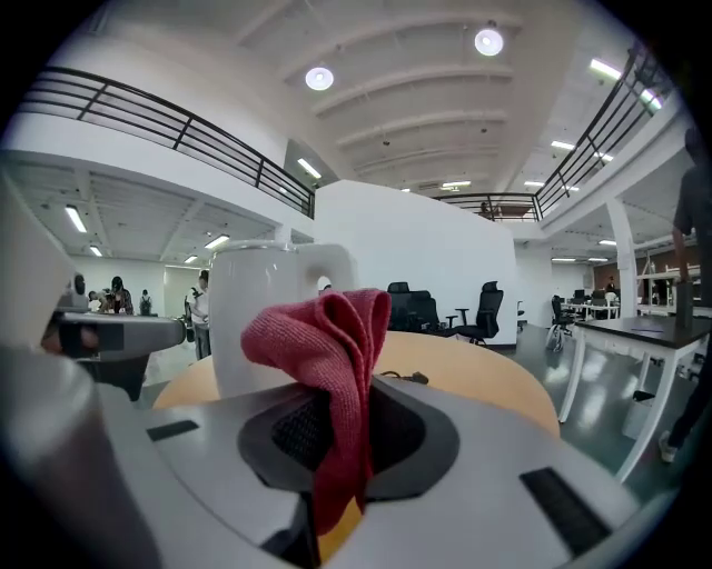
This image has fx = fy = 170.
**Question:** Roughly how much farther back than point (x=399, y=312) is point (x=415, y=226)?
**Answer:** 0.42m

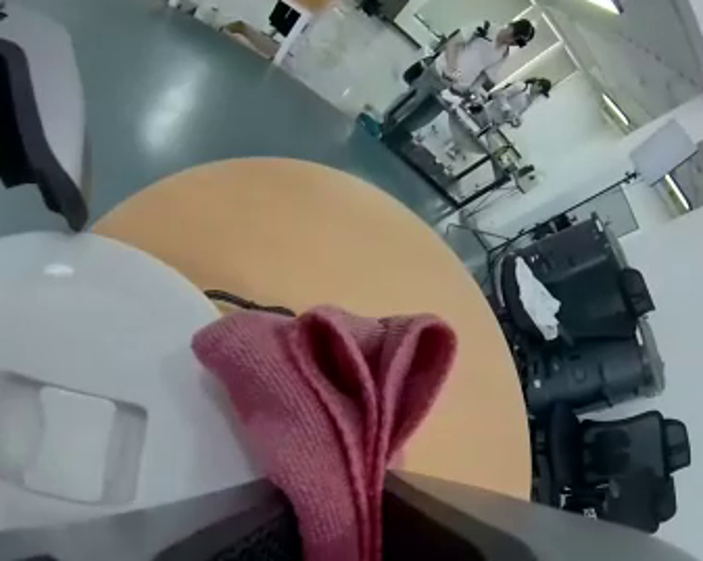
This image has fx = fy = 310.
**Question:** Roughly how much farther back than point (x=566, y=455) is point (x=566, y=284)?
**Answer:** 0.50m

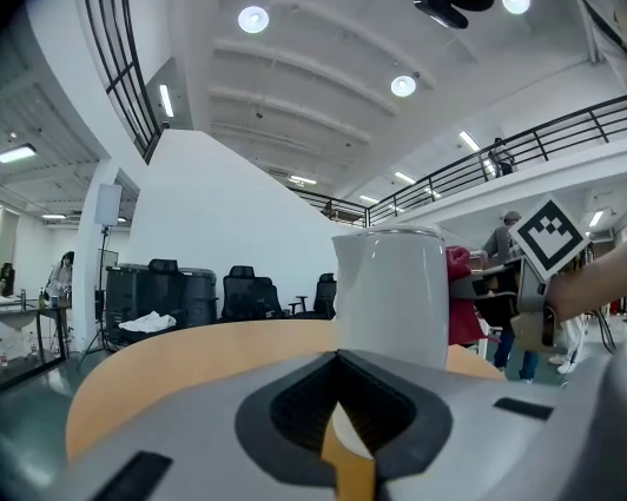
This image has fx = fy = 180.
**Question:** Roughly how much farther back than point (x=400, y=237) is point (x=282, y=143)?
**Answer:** 6.34m

